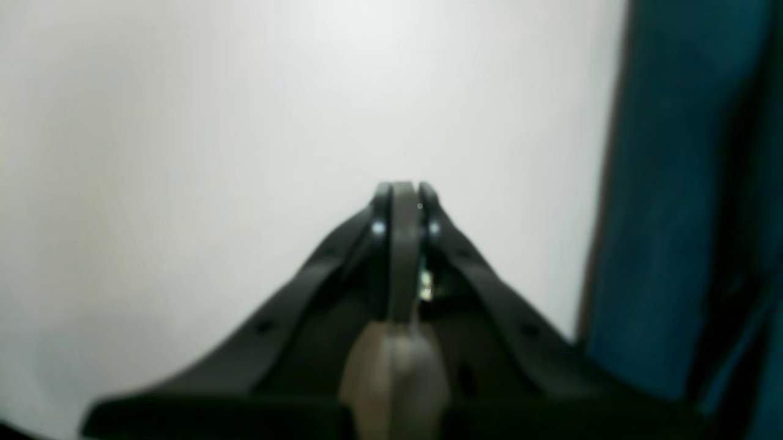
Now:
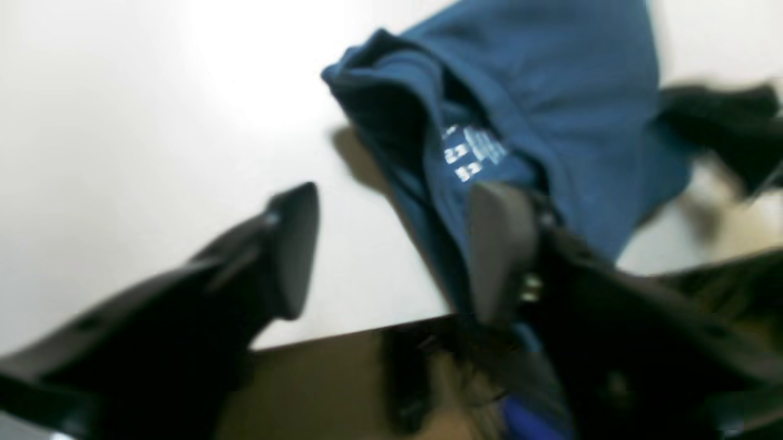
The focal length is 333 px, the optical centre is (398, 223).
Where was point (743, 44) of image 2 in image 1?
out of view
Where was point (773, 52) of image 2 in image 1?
out of view
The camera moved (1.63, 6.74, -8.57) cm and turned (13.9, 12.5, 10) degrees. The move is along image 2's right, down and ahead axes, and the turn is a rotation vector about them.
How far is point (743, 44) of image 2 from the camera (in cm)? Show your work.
Match in image 1: out of view, so can't triangulate
Depth by eye ≈ 28.6 cm
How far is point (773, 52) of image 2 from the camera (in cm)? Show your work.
Match in image 1: out of view, so can't triangulate
Depth by eye ≈ 29.7 cm
